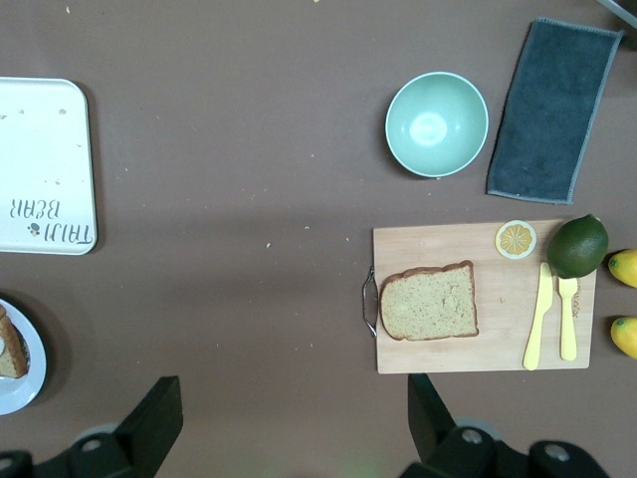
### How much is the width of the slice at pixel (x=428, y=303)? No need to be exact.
139 mm.

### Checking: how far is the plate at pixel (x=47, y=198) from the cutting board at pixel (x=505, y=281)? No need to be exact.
720 mm.

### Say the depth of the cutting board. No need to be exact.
576 mm.

